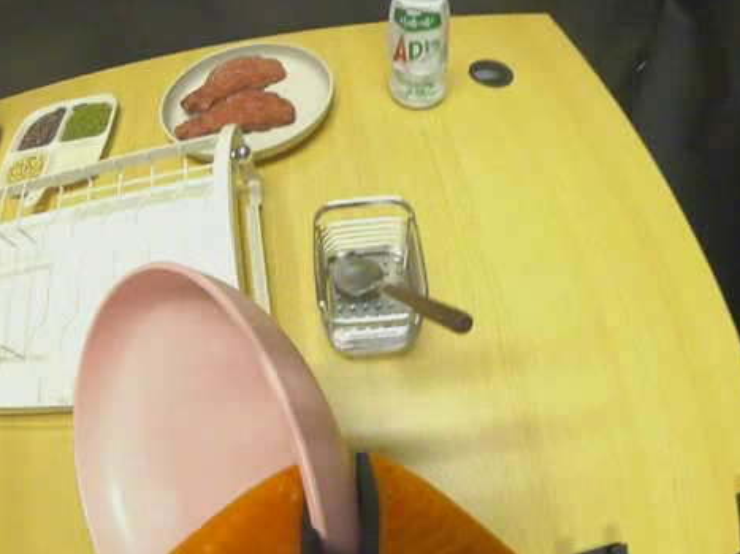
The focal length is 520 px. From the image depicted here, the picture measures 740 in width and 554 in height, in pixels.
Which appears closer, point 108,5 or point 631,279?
point 631,279

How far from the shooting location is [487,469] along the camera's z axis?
345mm

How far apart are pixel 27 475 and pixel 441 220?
0.46 meters

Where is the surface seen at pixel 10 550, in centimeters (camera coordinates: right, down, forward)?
(-30.9, 28.2, 31.0)

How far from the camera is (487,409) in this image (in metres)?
0.37

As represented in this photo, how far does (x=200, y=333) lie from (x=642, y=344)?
356 millimetres

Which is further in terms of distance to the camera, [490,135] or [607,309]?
[490,135]

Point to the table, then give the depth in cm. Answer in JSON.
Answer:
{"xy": [582, 349], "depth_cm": 39.2}

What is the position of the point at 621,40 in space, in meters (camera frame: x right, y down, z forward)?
(0.440, -0.458, 0.728)

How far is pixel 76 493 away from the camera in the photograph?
1.129 ft

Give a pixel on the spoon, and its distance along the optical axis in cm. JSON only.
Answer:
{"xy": [368, 277], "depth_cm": 40.7}

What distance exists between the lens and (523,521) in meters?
0.32

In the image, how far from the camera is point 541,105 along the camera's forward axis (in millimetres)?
548

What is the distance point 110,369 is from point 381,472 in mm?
154

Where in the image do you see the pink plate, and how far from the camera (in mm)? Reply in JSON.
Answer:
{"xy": [186, 412], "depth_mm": 197}

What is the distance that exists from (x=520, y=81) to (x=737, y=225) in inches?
19.14

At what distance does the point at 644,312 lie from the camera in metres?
0.40

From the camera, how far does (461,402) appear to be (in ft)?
1.23

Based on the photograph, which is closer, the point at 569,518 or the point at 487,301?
the point at 569,518

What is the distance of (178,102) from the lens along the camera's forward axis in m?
0.56
